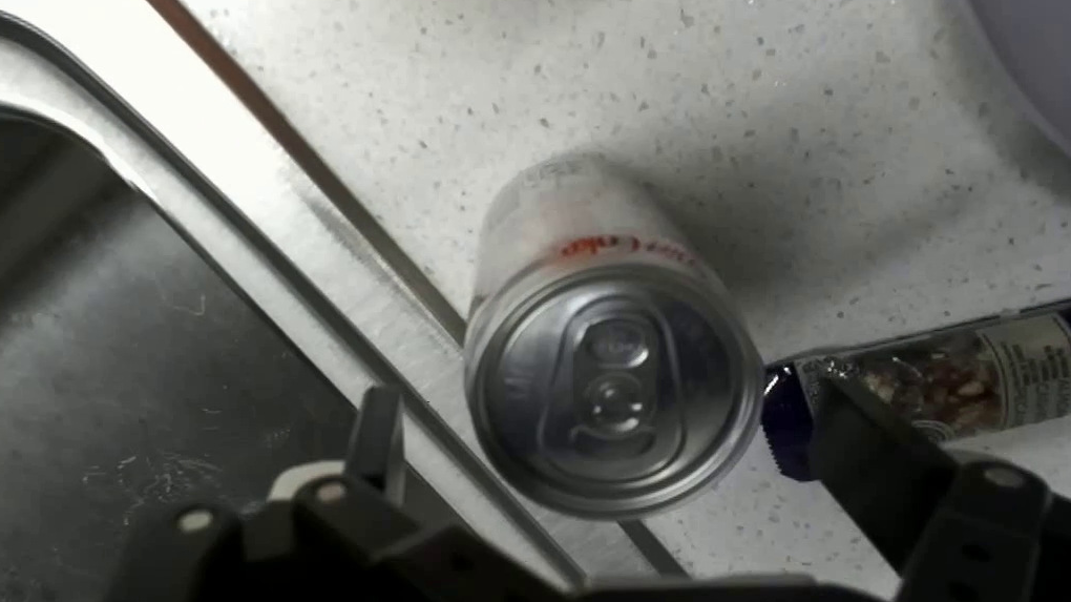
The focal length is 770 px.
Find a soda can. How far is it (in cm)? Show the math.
Location: (609, 352)
Endpoints: (468, 401), (719, 279)
Span in pixels = sqrt((719 - 468)^2 + (401 - 279)^2) = 279 px
Real span: about 5.1 cm
Depth = focal length * real span / span in pixels = 770 * 5.1 / 279 = 14.1 cm
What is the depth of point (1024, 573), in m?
0.086
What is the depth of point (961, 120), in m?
0.221
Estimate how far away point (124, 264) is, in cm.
37.9
